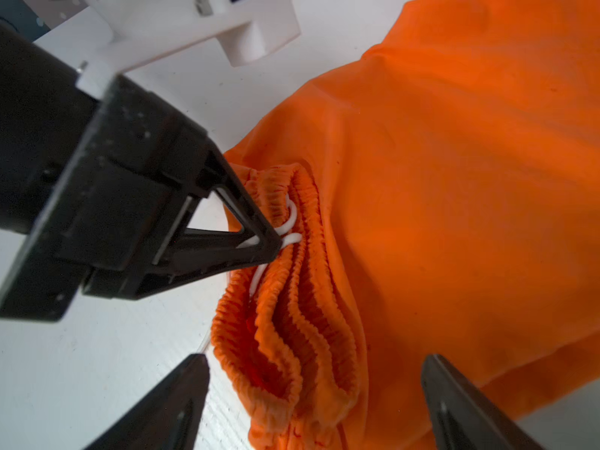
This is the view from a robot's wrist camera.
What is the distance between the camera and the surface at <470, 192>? From the look of it, the surface at <470, 192> is 18.3 centimeters from the camera.
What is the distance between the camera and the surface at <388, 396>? From the look of it, the surface at <388, 396> is 15.3 centimeters from the camera.
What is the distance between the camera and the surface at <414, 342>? From the look of it, the surface at <414, 342> is 16.2 centimeters from the camera.
